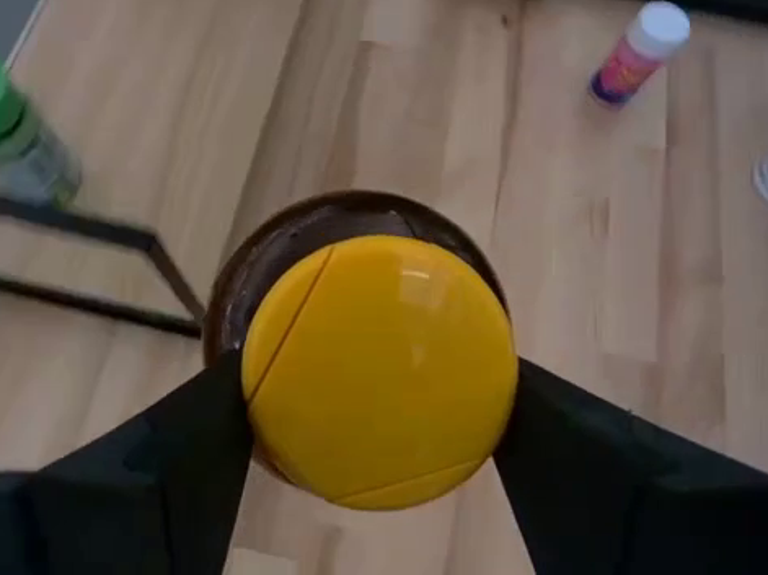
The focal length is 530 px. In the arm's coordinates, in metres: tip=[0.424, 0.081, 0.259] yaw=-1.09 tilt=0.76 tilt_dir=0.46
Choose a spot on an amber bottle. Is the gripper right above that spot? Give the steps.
Amber bottle: at (372, 364)
Spot straight below the gripper: (376, 379)
Offset right in the image ≈ -0.003 m
Offset up in the image ≈ -0.004 m
Image right, in the arm's axes = (cos(yaw), sin(yaw)) = (cos(-1.09), sin(-1.09)) = (0.462, -0.887)
Image up, in the arm's axes = (-sin(yaw), cos(yaw)) = (0.887, 0.462)
Move = offset right × image right + offset up × image up = -0.003 × (0.462, -0.887) + (-0.004) × (0.887, 0.462) = (-0.005, 0.001) m
New position = tip + move = (0.424, 0.081) + (-0.005, 0.001) = (0.419, 0.082) m
Length of the move = √((-0.005)² + 0.001²) = 0.005 m
Lined up (within 0.02 m)? 0.005 < 0.02, so yes
